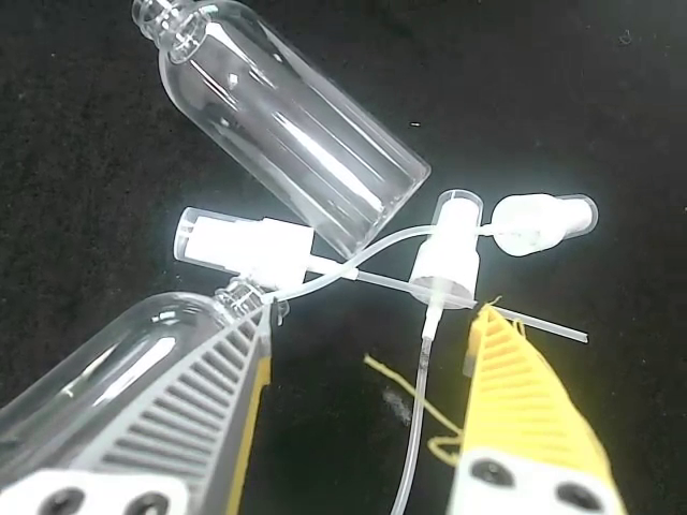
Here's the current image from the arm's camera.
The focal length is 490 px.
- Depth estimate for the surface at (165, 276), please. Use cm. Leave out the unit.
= 16.7
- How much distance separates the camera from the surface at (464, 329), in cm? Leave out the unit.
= 18.6
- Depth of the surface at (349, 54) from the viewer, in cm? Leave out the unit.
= 22.5
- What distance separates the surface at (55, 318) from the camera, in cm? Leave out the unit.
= 15.4
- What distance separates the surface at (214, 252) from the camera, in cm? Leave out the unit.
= 16.2
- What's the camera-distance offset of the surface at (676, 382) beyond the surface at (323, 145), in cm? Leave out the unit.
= 3.7
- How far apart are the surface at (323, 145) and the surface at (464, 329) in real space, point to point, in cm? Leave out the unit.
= 8.7
